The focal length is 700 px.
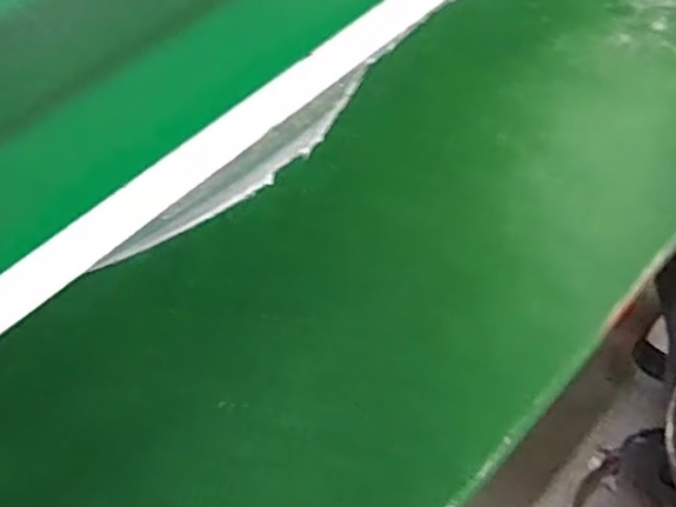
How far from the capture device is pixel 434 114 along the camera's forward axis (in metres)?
0.611

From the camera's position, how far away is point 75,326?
0.471 metres

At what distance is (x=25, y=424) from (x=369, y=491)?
224 mm

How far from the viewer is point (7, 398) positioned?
43.4cm

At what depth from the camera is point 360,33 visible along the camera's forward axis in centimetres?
68.2

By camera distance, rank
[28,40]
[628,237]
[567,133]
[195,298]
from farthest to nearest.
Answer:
[28,40], [567,133], [628,237], [195,298]

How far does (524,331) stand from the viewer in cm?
48.9

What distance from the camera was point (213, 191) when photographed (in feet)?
1.824

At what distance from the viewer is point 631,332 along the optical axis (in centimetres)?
128.7

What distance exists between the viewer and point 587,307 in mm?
500

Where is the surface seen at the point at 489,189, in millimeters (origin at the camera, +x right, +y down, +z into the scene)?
(114, -47, 571)

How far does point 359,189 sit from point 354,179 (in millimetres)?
11

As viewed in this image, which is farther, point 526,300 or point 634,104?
point 634,104

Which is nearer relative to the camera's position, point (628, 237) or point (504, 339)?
point (504, 339)

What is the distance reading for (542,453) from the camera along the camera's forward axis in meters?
1.160

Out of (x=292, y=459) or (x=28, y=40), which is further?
(x=28, y=40)

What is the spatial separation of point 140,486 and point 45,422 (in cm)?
8.1

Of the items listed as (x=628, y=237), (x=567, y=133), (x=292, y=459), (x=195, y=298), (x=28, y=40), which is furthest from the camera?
(x=28, y=40)

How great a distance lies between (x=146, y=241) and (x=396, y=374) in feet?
0.686

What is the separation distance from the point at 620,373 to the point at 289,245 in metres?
0.935

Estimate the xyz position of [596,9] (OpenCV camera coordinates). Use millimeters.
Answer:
(234, -222, 715)

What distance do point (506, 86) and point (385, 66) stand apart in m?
0.104

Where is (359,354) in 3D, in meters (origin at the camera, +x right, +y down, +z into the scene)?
(0.013, 0.069, 0.474)
